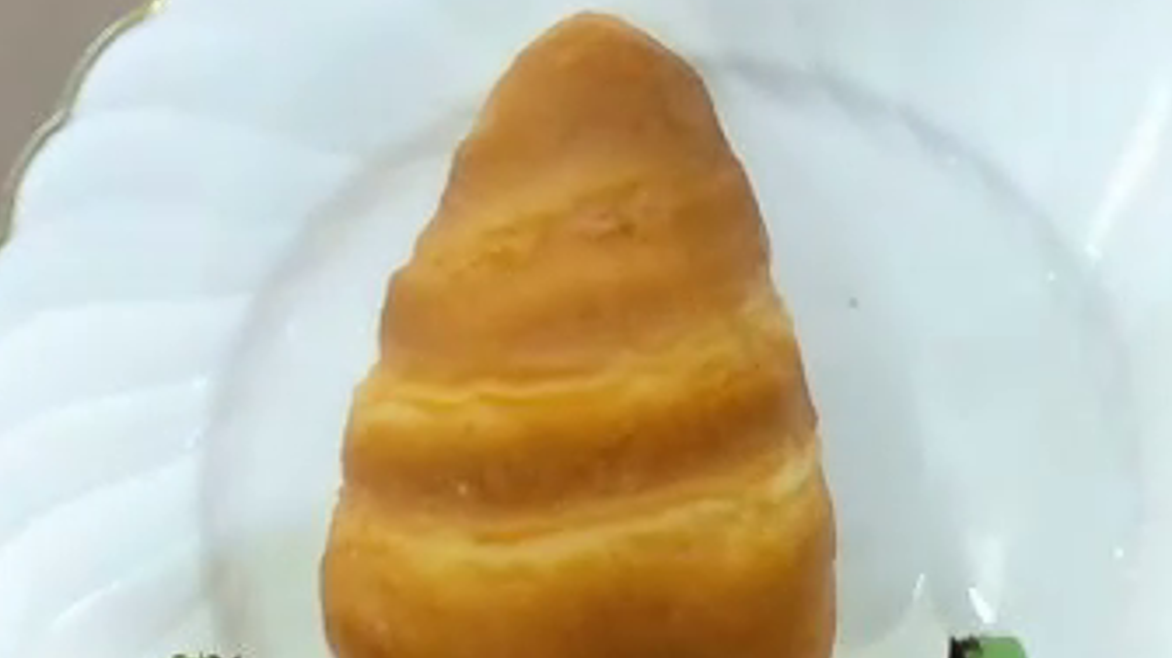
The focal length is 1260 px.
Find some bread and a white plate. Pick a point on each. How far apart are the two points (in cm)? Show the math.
Bread: pixel (582, 481), depth ≈ 14.5 cm
White plate: pixel (1100, 134), depth ≈ 16.2 cm
Difference across the image ≈ 8.5 cm
Depth difference = 16.2 - 14.5 = 1.7 cm
Straight-line distance = √(difference across the image² + depth difference²) = √(8.5² + 1.7²) = 8.7 cm
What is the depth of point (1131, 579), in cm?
18.1
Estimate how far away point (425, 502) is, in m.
0.15
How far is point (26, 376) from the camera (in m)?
0.18
